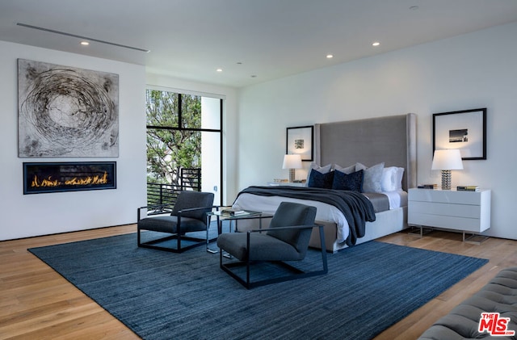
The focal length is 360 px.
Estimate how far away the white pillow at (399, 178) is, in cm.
584.8
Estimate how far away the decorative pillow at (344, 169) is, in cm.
597.7
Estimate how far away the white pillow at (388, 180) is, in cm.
570.5
